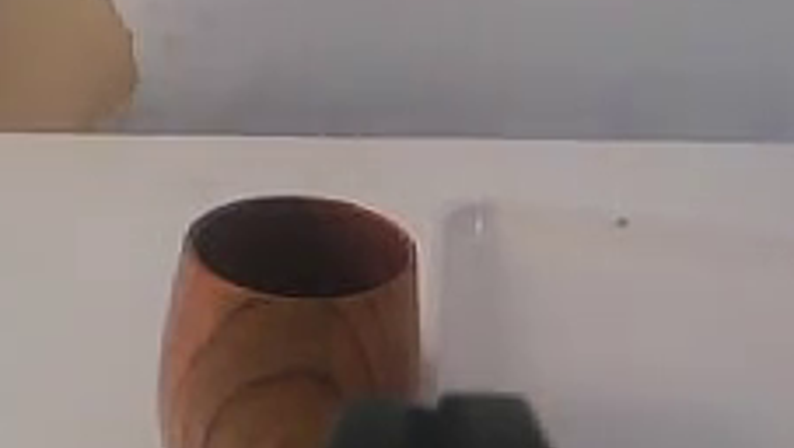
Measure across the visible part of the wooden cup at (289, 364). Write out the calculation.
Physical size ≈ 6.1 cm
Edges: (162, 364), (417, 364)
Apparent size = 417 − 162 = 255 px
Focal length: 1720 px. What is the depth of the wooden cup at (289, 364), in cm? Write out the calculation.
Distance from the camera = focal length × physical size ÷ apparent size = 1720 × 6.1 ÷ 255 = 41.1 cm
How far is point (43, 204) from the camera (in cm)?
57.6
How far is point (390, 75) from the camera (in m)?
0.662
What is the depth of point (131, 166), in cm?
61.1
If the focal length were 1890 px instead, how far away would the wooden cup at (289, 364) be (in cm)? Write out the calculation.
Distance from the camera = focal length × physical size ÷ apparent size = 1890 × 6.1 ÷ 255 = 45.2 cm
